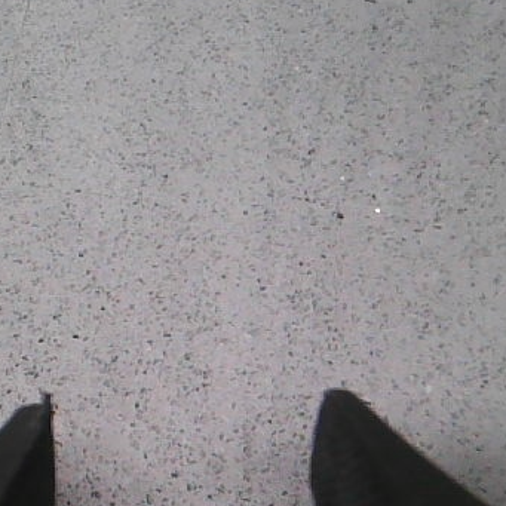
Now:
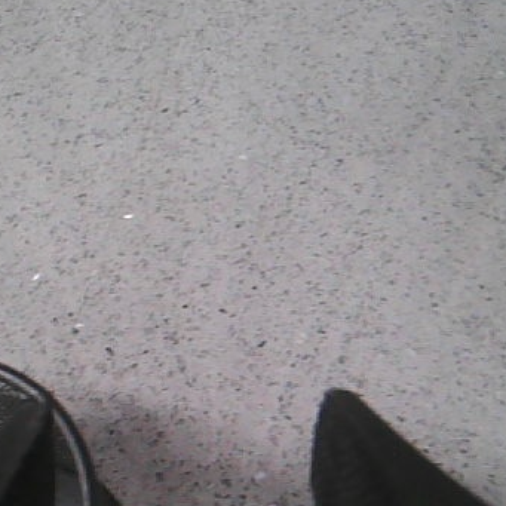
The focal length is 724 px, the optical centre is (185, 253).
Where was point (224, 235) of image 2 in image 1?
[70, 266]
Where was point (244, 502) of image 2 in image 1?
out of view
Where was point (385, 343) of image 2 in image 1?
[223, 333]
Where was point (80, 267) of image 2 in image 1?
out of view
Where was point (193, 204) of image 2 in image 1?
[38, 243]
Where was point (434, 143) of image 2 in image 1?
[246, 143]
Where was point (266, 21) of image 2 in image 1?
[84, 61]
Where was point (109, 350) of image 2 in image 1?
out of view
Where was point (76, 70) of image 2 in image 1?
out of view
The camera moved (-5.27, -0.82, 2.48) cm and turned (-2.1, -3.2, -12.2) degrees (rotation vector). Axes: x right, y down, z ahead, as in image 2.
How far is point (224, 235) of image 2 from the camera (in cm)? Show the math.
Same point in image 1: (70, 266)
Lens distortion: small
Corrected for the turn = (70, 266) rotated by (2.1, 3.2, 12.2) degrees = (113, 219)
Shift in x = 113 - 224 = -111 px
Pixels from centre = 113 - 185 = -72 px
Depth = (focal length × move right - pixels from centre × move ahead) / shift = (724 × (-5.27) - (-72) × 2.48) / (-111) = (-3815.48 - (-178.56)) / (-111) = -3636.92 / (-111) = 32.8 cm
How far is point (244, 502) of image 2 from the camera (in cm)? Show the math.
Same point in image 1: out of view, so can't triangulate
Depth ≈ 26.5 cm
